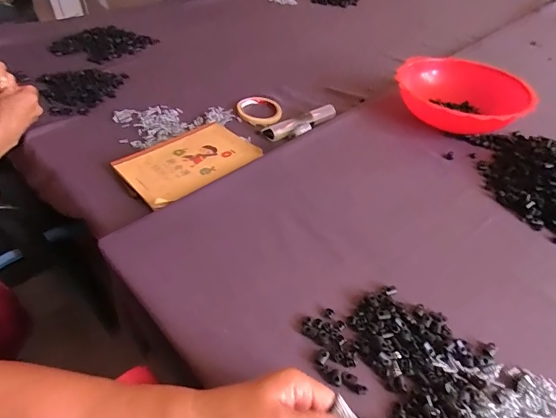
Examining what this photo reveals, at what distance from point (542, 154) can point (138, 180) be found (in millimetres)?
659

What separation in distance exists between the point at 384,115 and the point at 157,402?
2.169ft

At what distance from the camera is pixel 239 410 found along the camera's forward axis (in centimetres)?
28.0

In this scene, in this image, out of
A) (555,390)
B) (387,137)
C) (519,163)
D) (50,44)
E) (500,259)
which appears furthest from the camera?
(50,44)

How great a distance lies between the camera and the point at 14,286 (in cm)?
74.3

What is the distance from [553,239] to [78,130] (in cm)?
81.2

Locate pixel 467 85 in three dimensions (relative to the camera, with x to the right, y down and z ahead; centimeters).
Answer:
(40.3, -26.3, 78.6)

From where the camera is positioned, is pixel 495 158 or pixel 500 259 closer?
pixel 500 259

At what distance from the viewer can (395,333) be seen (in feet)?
1.306

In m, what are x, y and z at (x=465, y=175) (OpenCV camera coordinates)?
(0.318, -0.056, 0.627)

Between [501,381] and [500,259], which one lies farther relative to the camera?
[500,259]

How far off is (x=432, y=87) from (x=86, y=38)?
0.884 meters

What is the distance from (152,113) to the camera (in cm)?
74.6

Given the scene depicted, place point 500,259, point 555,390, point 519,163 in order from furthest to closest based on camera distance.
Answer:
1. point 519,163
2. point 500,259
3. point 555,390

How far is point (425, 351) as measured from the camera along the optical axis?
1.263 feet

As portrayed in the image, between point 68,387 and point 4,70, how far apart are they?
0.669 meters

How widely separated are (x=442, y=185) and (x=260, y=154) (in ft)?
1.013

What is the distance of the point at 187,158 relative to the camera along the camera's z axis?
2.071ft

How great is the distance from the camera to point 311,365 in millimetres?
375

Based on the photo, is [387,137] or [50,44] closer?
[387,137]

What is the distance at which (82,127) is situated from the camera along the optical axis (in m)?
0.705

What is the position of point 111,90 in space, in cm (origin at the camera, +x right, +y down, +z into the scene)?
(-35.8, -25.5, 79.4)

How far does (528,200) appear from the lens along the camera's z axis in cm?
55.9
